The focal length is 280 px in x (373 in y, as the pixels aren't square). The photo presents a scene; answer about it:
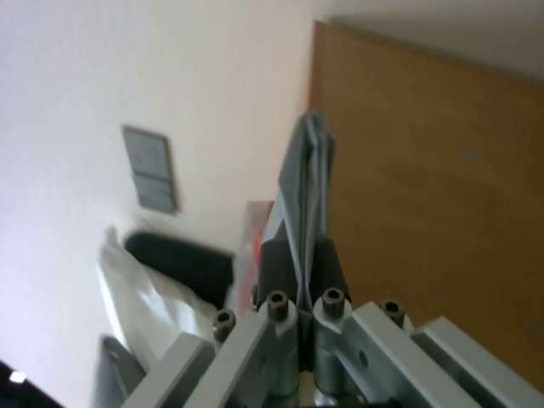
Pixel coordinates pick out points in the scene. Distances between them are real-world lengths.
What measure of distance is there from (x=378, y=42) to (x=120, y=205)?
61.0cm

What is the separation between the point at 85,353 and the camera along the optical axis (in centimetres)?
113.5

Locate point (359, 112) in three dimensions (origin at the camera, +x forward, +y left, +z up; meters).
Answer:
(0.271, -0.085, 0.068)

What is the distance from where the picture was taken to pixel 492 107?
316 mm

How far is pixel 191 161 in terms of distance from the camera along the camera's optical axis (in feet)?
1.794

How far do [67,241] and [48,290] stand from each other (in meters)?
0.367

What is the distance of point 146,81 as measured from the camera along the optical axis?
1.505 feet

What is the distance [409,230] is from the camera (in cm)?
20.3

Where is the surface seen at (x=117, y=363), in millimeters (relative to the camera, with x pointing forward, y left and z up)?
(617, 349, -267)

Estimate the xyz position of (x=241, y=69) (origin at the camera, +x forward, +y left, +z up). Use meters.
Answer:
(0.421, 0.048, 0.155)

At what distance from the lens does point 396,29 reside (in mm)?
357

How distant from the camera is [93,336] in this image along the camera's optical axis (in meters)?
1.058

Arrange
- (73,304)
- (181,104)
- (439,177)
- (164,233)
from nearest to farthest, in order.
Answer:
(439,177) < (181,104) < (164,233) < (73,304)

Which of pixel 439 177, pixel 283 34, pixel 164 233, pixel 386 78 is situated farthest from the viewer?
pixel 164 233

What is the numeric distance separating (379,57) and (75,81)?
1.638ft

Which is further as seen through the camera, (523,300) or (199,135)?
(199,135)

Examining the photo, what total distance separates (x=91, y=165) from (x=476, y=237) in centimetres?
68.0

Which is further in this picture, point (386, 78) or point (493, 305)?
point (386, 78)

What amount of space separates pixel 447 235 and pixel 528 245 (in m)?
0.069

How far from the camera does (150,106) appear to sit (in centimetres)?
48.6

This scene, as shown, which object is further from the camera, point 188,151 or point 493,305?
point 188,151

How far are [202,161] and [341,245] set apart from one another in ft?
1.345

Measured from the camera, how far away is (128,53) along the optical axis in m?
0.434
